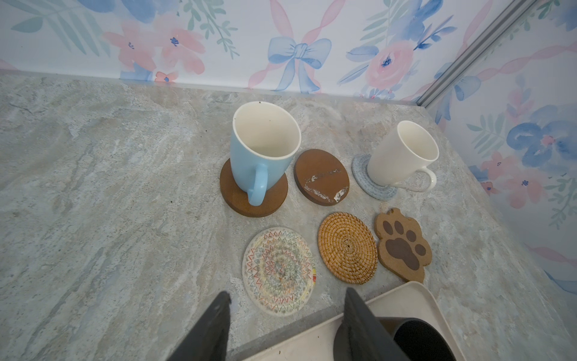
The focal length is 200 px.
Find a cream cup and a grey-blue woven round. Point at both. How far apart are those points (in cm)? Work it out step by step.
Cream cup: at (403, 157), depth ≈ 33.2 cm
Grey-blue woven round: at (362, 178), depth ≈ 40.6 cm
Gap across the image ≈ 4.8 cm
Depth gap = 40.6 − 33.2 = 7.4 cm
Distance = √(gap across the image² + depth gap²) = √(4.8² + 7.4²) = 8.8 cm
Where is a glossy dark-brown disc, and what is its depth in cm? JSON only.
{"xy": [322, 176], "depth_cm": 36.8}
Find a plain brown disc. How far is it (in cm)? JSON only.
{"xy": [238, 200], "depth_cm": 29.6}
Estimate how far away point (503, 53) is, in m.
0.525
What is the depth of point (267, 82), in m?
0.465
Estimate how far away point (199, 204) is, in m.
0.288
